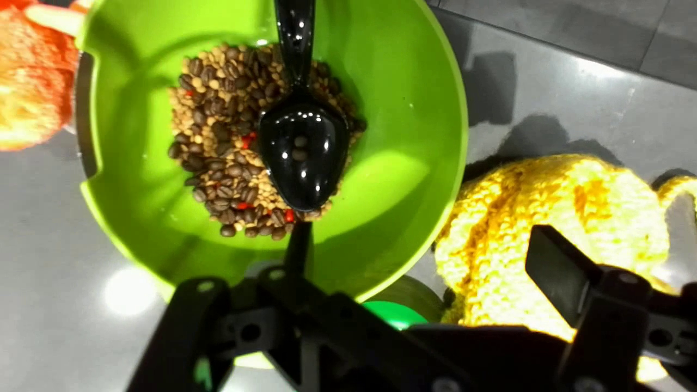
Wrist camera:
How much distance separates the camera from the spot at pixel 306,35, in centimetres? The spot at pixel 306,35 sits about 20.6 cm away.
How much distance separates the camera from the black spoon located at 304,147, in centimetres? The black spoon located at 304,147 sits about 23.5 cm away.
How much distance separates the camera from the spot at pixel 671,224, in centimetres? The spot at pixel 671,224 sits about 28.8 cm away.
